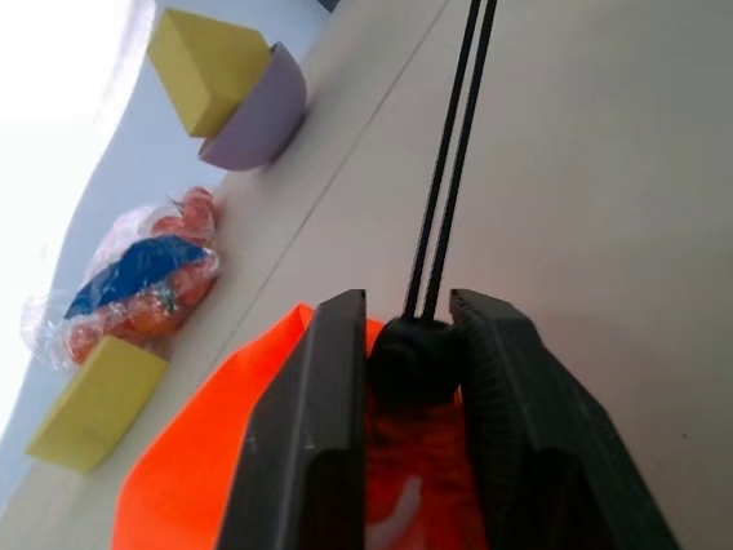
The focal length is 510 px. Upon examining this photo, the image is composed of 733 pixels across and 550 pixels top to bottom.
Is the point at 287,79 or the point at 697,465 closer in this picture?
the point at 697,465

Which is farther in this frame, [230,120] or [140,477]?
[230,120]

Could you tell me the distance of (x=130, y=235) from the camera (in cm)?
47.2

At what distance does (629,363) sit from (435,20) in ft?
0.907

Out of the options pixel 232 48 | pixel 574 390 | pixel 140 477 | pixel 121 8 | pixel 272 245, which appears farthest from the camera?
pixel 121 8

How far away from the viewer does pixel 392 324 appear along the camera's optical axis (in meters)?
0.088

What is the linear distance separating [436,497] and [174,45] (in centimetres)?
43.4

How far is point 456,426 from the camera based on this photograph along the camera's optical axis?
0.088m

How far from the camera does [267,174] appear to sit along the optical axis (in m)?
0.454

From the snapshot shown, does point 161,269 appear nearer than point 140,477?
No

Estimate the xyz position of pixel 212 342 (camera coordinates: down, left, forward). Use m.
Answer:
(0.043, 0.098, 0.323)

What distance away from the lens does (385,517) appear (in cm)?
7.8

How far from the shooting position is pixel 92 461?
39.6cm

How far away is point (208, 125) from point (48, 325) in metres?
0.217

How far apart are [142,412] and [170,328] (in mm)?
69

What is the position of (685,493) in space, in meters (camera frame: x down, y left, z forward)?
(0.034, -0.049, 0.078)

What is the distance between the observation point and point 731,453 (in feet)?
0.252

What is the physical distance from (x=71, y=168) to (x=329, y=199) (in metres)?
0.633

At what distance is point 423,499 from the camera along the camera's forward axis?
0.261 ft

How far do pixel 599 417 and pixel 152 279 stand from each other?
0.383 meters

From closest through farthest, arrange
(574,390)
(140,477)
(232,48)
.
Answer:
(574,390) < (140,477) < (232,48)

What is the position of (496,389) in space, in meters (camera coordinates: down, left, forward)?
(0.016, -0.018, 0.071)

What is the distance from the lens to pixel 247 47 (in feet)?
1.470
